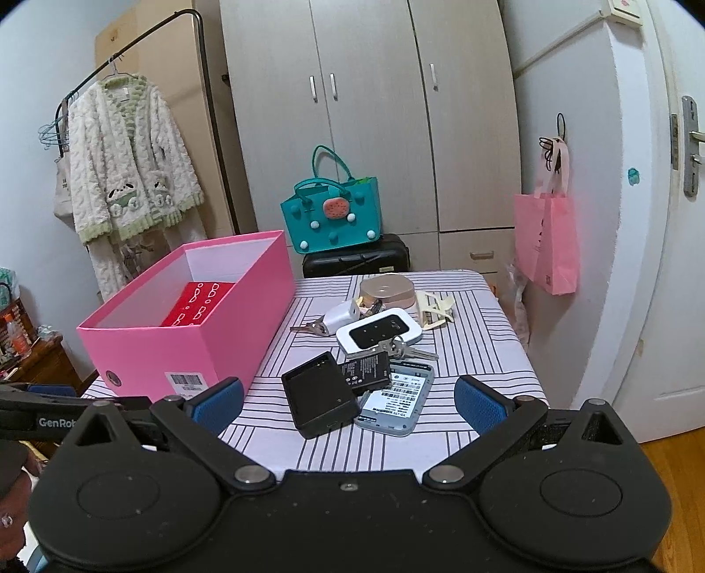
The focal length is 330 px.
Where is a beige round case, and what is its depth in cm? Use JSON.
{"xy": [387, 288], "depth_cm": 48.4}
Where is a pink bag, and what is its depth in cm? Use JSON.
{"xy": [546, 238], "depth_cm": 75.8}
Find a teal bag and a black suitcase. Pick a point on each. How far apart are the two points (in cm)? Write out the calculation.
Teal bag: pixel (332, 216), depth ≈ 100.9 cm
Black suitcase: pixel (357, 260), depth ≈ 105.9 cm
Offset in the image plane ≈ 15.5 cm
Depth offset = 105.9 - 100.9 = 5.0 cm
Straight-line distance = √(offset in the image plane² + depth offset²) = √(15.5² + 5.0²) = 16.3 cm
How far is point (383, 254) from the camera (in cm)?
105.8
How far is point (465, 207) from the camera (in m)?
1.146
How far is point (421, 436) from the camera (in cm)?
26.9
